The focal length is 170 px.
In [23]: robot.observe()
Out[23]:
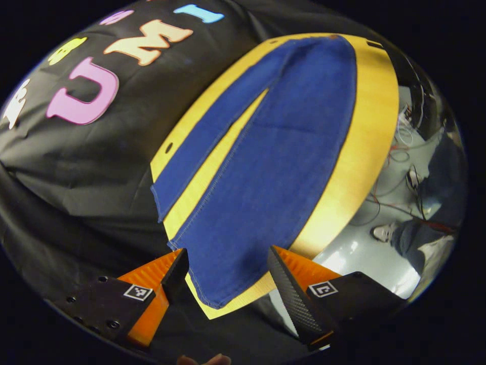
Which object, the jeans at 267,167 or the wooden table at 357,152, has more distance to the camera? jeans
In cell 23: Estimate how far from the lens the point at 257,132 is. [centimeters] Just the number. 28.6
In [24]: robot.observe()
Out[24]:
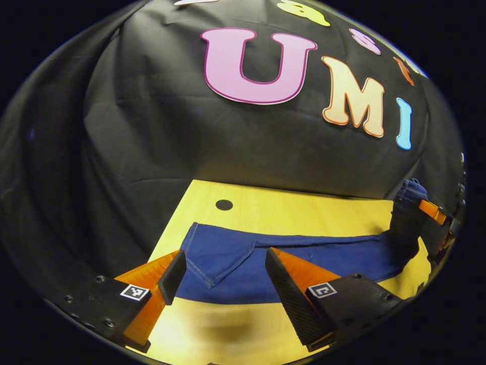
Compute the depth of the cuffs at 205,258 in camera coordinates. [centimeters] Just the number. 30.7
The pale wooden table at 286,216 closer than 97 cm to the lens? Yes.
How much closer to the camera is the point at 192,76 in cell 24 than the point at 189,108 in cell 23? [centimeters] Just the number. 27.9
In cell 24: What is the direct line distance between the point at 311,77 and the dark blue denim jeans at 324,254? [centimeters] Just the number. 55.5
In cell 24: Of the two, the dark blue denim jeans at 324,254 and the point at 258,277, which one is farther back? dark blue denim jeans at 324,254
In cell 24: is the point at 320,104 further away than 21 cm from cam Yes.
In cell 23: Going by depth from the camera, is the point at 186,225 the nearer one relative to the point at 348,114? No.
